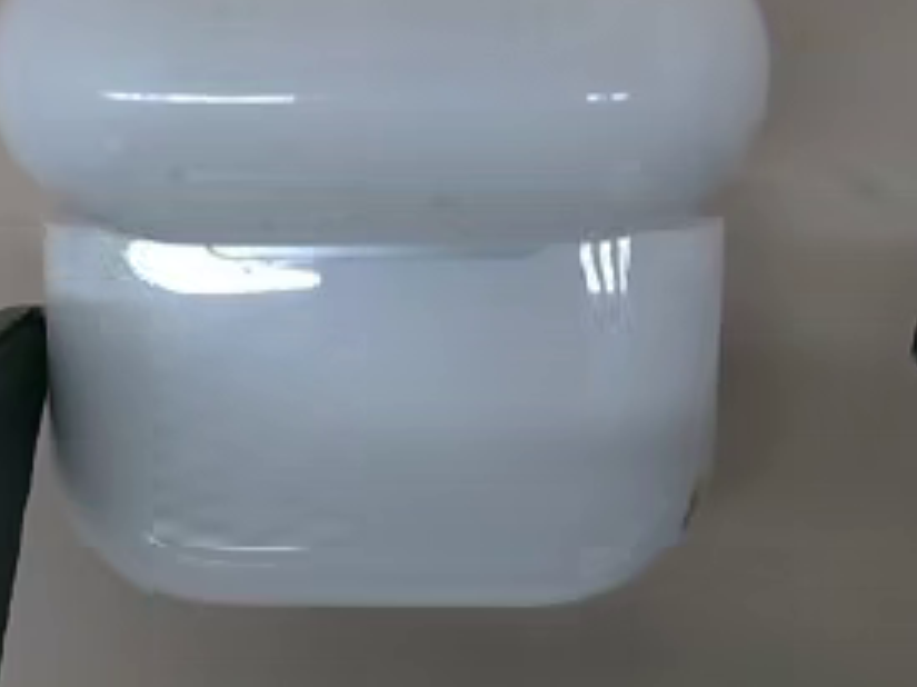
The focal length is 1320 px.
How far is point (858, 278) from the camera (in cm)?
10.2
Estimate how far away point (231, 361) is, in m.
0.090
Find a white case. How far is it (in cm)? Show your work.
Pixel: (378, 265)
Opposite edges: (45, 261), (721, 261)
Apparent span = 721 - 45 = 676 px
Physical span: about 4.6 cm
Distance = focal length * physical span / apparent span = 1320 * 4.6 / 676 = 9.0 cm
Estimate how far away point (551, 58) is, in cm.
7.7
